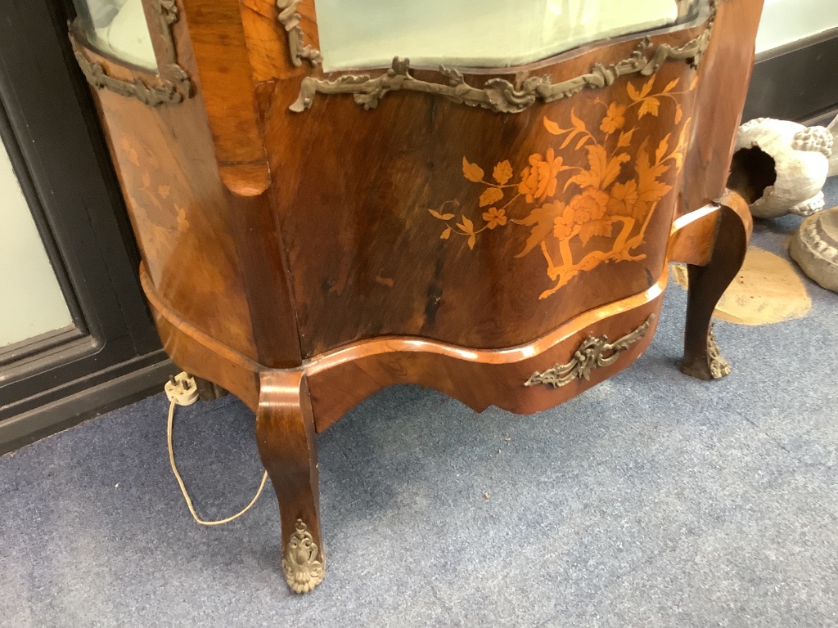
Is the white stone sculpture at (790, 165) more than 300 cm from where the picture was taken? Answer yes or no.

No

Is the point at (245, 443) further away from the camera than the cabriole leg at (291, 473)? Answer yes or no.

Yes

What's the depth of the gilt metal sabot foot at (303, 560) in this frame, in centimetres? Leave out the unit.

133.8

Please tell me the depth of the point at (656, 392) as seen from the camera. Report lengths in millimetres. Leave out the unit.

1665

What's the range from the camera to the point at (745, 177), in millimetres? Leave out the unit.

2107

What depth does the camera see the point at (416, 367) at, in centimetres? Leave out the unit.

124.2

